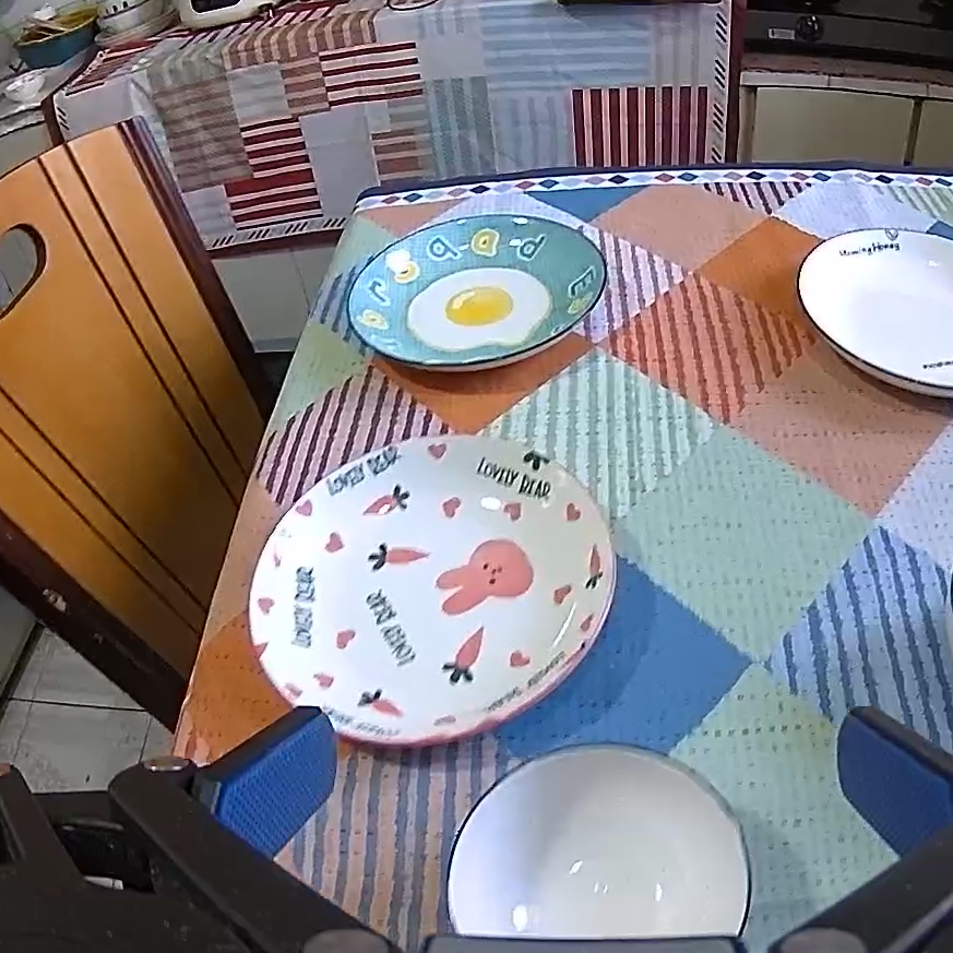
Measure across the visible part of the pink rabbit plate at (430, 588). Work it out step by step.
True size ≈ 20.2 cm
Opposite edges: (267, 675), (594, 503)
Size in the image = √((594 − 267)² + (675 − 503)²) = 369 px
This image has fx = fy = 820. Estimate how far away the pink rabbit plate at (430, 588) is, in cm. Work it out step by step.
Depth = focal length × true size ÷ size in the image = 820 × 20.2 ÷ 369 = 44.9 cm
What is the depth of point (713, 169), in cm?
76.4
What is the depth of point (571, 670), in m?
0.390
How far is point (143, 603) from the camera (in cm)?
64.6
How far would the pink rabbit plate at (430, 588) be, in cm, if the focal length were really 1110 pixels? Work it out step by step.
Depth = focal length × true size ÷ size in the image = 1110 × 20.2 ÷ 369 = 60.8 cm
